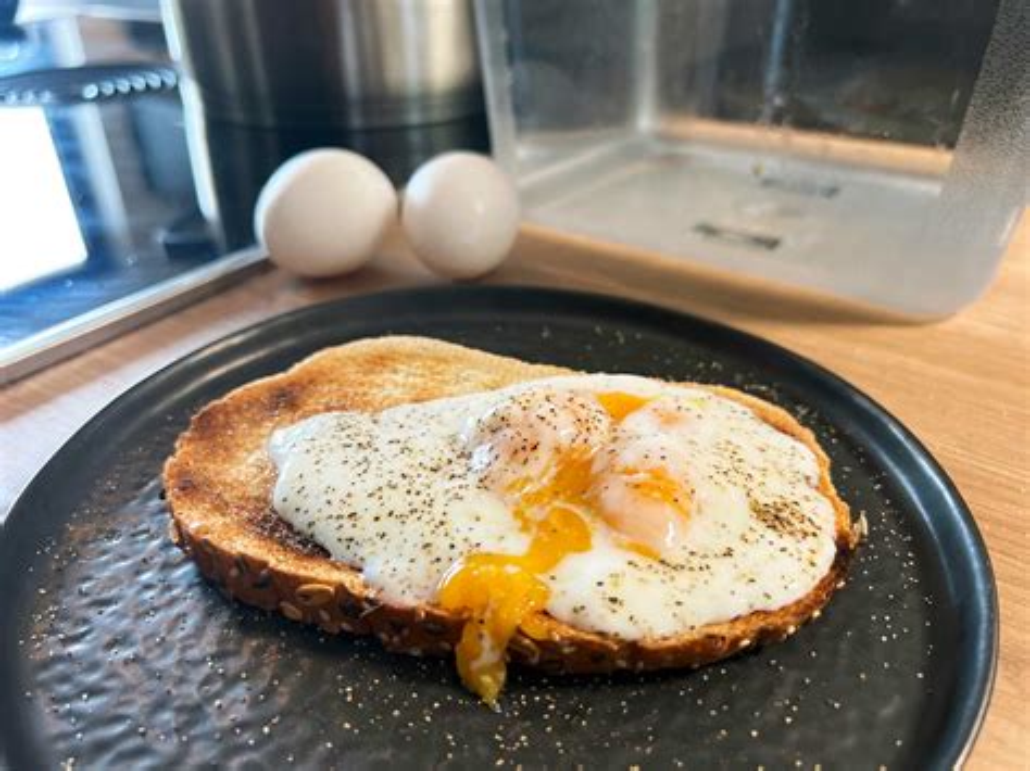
So how far away from us is the seeded whole grain bread in this picture, in meters?
0.281 metres.
Distance from camera to the point at (892, 320) minus distance to the fried egg located at (561, 507): what is it, in meters?
0.106 metres.
Tell me the distance between the camera and the point at (683, 5). Measure in meters.
0.456 metres.
What is the Euclidean distance between the point at (850, 187) and the point at (870, 294), in meters?
0.048 metres.
